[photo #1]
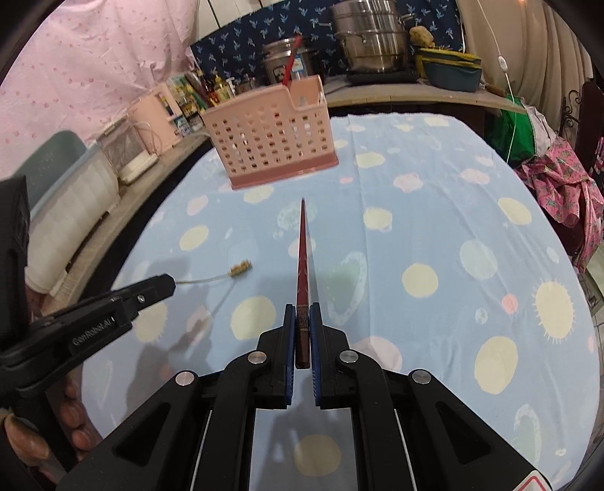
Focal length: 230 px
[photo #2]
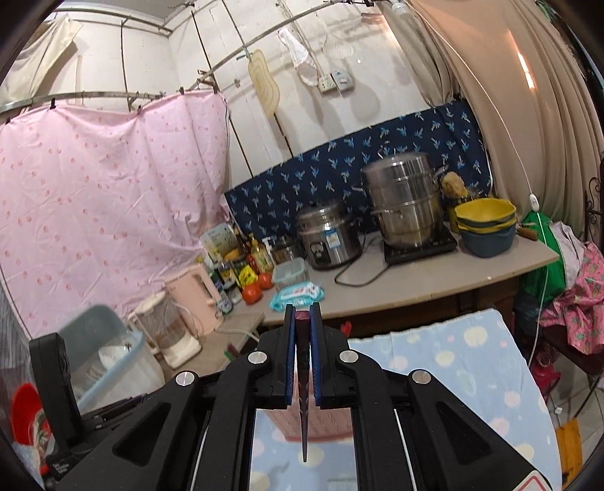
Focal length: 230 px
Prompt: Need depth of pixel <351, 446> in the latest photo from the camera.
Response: 11.7 inches.

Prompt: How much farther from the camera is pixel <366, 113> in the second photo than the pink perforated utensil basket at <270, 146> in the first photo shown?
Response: 27.7 inches.

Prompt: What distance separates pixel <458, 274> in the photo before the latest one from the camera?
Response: 7.1 inches.

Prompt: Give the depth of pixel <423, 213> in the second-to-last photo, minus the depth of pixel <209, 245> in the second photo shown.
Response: -37.7 inches.

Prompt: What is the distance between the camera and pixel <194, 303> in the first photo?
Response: 9.4 inches.

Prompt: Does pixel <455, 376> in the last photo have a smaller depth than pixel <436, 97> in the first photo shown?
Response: Yes.

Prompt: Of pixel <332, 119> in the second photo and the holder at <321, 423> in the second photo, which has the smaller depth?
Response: The holder at <321, 423> in the second photo.

